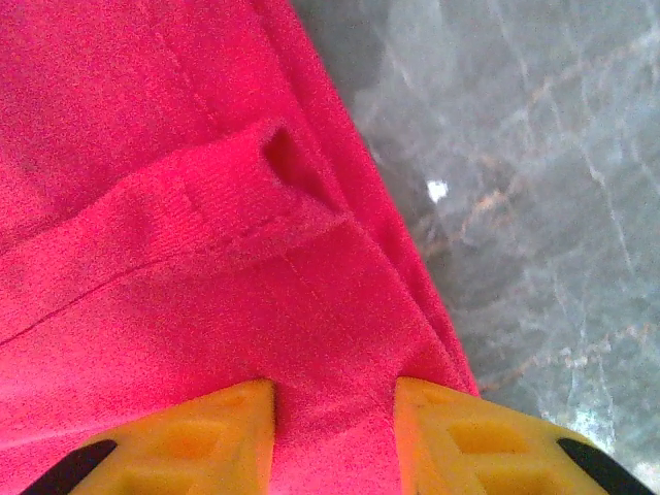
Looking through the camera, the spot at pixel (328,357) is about 0.087 m away.
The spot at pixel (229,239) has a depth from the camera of 0.072 m.
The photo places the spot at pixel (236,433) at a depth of 0.066 m.
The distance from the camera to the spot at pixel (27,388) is 0.088 m.
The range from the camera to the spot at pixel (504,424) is 0.070 m.
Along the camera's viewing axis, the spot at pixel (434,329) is 0.087 m out.
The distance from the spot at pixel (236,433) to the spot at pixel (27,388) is 0.056 m.
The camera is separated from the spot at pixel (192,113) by 0.066 m.
